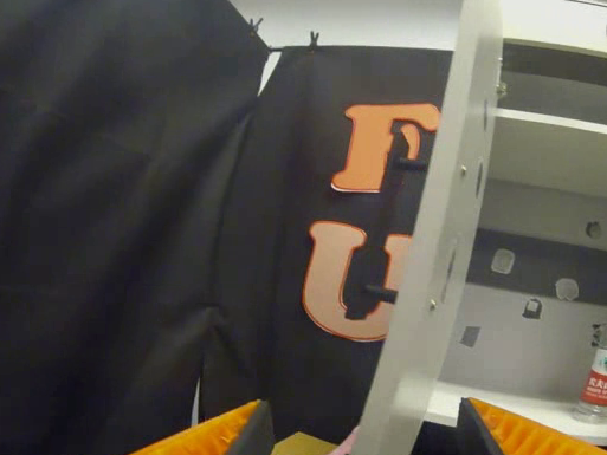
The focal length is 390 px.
Which of pixel x=337, y=39 or pixel x=206, y=325 is the shorter distance from the camera?

pixel x=206, y=325

Which one is farther, camera-wise: pixel x=428, y=268 or pixel x=426, y=52?

pixel x=426, y=52

How far into the scene is pixel x=362, y=115, counting from the camera, in cm? Roughly is fine. Digits only.

102

By how much does the camera's distance to pixel x=264, y=379 exceed its distance to pixel x=174, y=47, in cm? Roughly is fine. Digits only.

24

